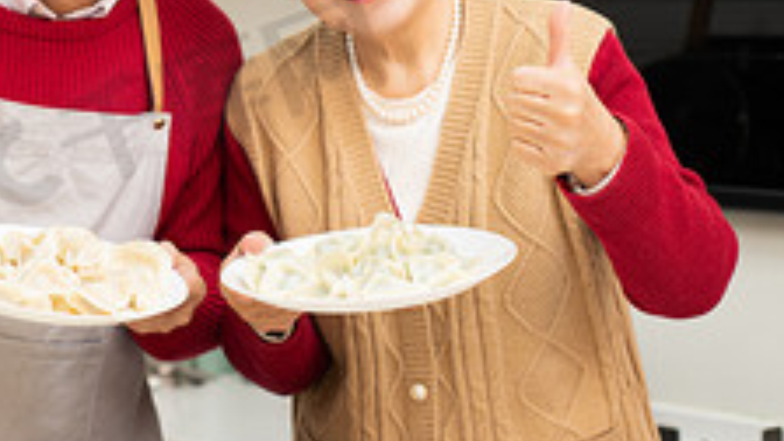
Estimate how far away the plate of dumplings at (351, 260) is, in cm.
147.9
